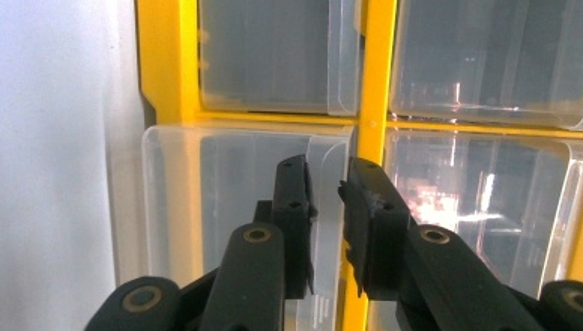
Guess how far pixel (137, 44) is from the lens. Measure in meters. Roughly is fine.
about 0.16 meters
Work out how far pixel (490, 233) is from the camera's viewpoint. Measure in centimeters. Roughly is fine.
about 15 centimeters
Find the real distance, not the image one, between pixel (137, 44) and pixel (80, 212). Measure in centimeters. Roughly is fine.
about 8 centimeters
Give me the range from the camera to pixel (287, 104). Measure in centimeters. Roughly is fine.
about 16 centimeters
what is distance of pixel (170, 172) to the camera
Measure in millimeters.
about 118 millimeters
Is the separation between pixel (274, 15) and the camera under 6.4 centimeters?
nope
